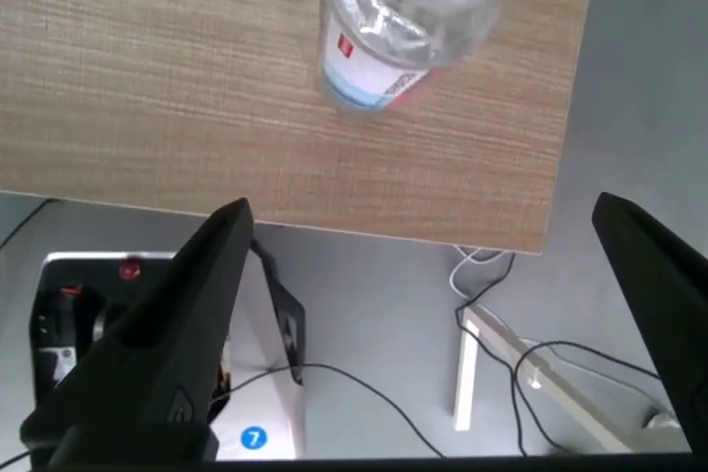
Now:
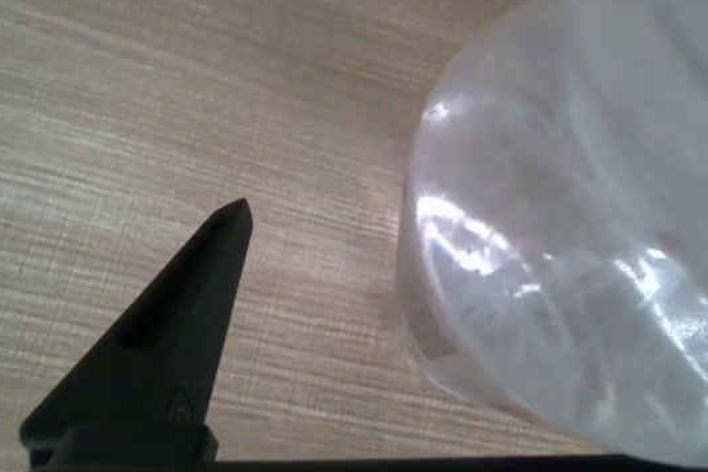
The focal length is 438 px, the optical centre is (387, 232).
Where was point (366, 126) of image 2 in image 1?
out of view
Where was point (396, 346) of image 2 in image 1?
[320, 71]
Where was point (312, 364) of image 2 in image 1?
[262, 85]
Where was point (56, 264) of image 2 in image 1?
[71, 19]
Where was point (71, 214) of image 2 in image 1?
out of view
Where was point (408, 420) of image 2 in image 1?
[332, 120]
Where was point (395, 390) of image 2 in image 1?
[321, 101]
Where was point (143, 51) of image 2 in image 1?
out of view
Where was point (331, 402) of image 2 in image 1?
[278, 109]
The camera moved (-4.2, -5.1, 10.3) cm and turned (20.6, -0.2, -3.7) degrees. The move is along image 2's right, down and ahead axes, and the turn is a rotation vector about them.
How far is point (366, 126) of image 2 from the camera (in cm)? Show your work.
In image 1: out of view, so can't triangulate
Depth ≈ 21.1 cm
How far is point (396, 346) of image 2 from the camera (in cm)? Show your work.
In image 1: (320, 71)
Lens distortion: small
With the camera's turn undone = (320, 71) rotated by (-20.6, 0.2, 3.7) degrees = (331, 232)
Parallax in y = 232 - 346 = -114 px
Pixels from centre = 232 - 232 = 0 px
Depth = (focal length · move down - pixels from centre · move ahead) / parallax = (438 · (-5.1) - 0 · 10.3) / (-114) = (-2233.8 - 0) / (-114) = -2233.8 / (-114) = 19.6 cm
